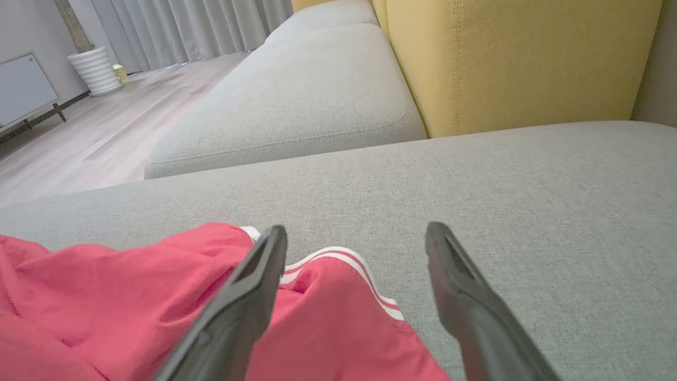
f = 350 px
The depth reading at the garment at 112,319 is 19.4 cm.
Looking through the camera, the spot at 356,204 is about 33.6 cm away.
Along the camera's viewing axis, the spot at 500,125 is 54.2 cm out.
